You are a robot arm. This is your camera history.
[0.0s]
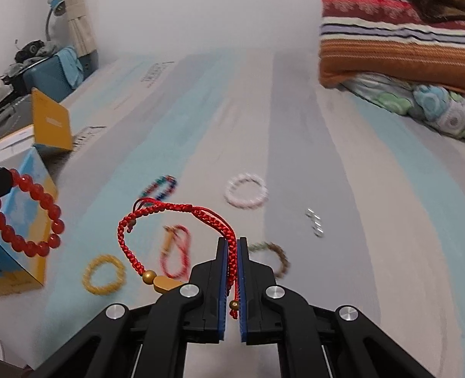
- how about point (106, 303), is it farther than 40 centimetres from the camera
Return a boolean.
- false
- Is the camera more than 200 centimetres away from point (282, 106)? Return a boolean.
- false
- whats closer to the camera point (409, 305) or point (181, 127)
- point (409, 305)
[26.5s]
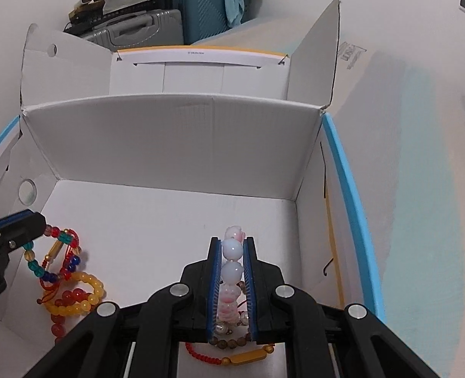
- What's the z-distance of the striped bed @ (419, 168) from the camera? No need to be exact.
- 32 centimetres
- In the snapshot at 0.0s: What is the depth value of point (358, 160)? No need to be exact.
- 43 centimetres
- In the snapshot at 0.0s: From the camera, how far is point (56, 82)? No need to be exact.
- 87 centimetres
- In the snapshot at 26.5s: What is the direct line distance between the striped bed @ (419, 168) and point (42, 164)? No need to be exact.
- 59 centimetres
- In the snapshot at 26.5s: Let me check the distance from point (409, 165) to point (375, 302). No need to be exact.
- 36 centimetres
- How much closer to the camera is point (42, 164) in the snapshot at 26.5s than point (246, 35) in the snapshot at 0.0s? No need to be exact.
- 76 centimetres
